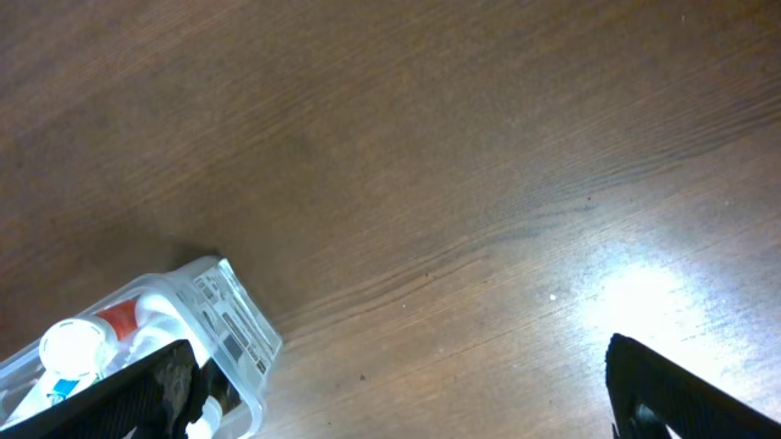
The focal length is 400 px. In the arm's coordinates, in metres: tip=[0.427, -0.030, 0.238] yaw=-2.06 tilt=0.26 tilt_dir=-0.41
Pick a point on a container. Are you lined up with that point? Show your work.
Container: at (201, 288)
Going straight down, the gripper lands at: (394, 209)
Error right in the image: about -0.137 m
Error up in the image: about -0.048 m
Image right, in the arm's axes = (cos(yaw), sin(yaw)) = (cos(-2.06), sin(-2.06)) = (-0.470, -0.883)
Image up, in the arm's axes = (-sin(yaw), cos(yaw)) = (0.883, -0.470)
Move = error right * image right + error up * image up = -0.137 * (-0.470, -0.883) + (-0.048) * (0.883, -0.470) = (0.022, 0.144) m
Goal = tip + move = (0.427, -0.030) + (0.022, 0.144) = (0.449, 0.114) m
Distance to move = sqrt(0.022^2 + 0.144^2) = 0.146 m
Lined up (within 0.02 m)? 0.146 >= 0.02, so no
